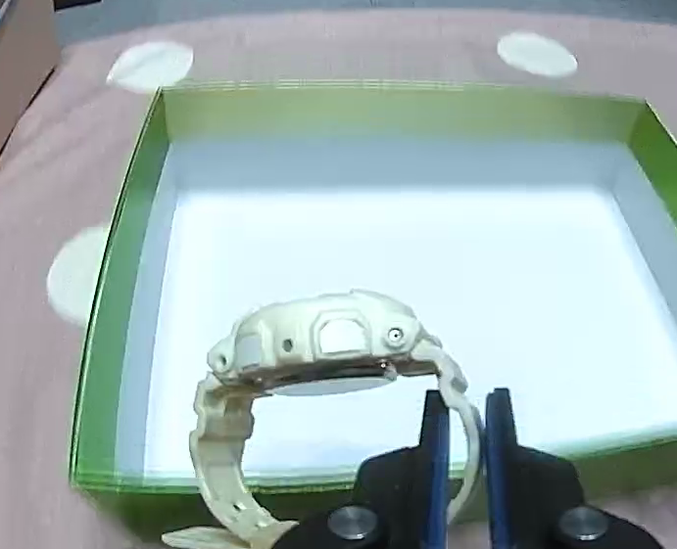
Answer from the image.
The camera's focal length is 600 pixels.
From the viewpoint of this photo, the cream plastic wristwatch @ (317,352) is 0.114 metres away.
Of the two, the open green cardboard box @ (102,308) and the spot at pixel (449,278), the one nearest the camera is the open green cardboard box @ (102,308).
The spot at pixel (93,448) appears at a camera distance of 0.182 metres.
The estimated depth of the spot at pixel (368,343) from the camera is 0.113 metres.
